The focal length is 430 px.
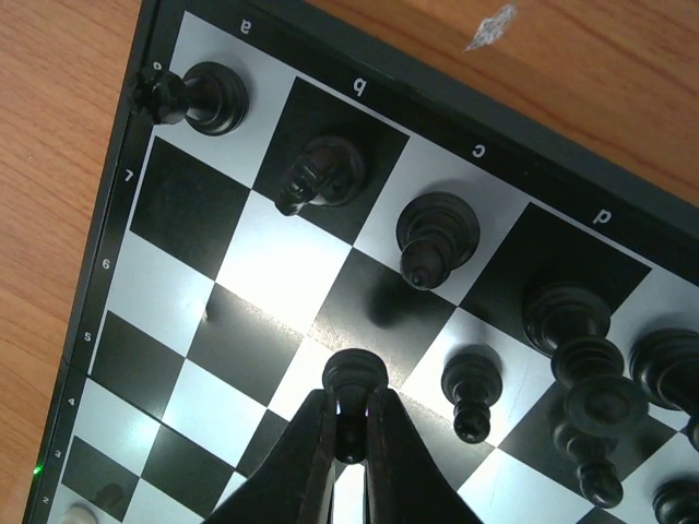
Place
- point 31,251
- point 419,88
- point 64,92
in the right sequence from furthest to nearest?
1. point 31,251
2. point 64,92
3. point 419,88

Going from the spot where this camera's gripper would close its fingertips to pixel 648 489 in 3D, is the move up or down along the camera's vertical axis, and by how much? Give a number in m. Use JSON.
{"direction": "down", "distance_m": 0.027}

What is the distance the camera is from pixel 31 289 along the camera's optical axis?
0.564ft

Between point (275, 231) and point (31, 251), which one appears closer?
point (275, 231)

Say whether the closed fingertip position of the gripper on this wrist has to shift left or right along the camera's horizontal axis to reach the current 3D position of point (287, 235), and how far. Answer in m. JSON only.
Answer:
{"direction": "left", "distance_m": 0.018}

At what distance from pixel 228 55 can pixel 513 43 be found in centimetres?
7.0

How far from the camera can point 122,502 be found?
0.173m

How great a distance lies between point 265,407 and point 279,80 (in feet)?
0.322

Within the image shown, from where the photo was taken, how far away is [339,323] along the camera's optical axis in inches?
4.78

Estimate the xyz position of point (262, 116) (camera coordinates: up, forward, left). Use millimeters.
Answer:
(37, 108, 22)

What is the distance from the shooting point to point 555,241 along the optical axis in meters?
0.100

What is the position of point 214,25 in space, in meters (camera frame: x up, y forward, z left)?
(0.058, 0.104, 0.033)

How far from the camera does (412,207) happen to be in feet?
0.332

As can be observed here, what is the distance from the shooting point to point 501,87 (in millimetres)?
107

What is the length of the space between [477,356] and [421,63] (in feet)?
0.243

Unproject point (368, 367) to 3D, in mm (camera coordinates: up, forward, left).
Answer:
(-24, 98, -4)

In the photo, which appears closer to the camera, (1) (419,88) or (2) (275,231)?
(1) (419,88)

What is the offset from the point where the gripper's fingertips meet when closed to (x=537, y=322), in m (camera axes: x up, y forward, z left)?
(0.020, 0.003, -0.042)

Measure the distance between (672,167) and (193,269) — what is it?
13.1 cm

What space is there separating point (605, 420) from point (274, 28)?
0.348 ft

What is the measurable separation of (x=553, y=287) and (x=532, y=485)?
2.47 inches

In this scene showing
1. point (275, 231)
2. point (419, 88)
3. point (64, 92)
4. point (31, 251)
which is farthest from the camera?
point (31, 251)

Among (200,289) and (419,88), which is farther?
(200,289)

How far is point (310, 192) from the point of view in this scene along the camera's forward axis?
8.1cm

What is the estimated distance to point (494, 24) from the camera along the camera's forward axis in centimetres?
10.4

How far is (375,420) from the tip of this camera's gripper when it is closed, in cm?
2.2

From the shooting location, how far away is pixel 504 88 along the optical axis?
4.23 inches
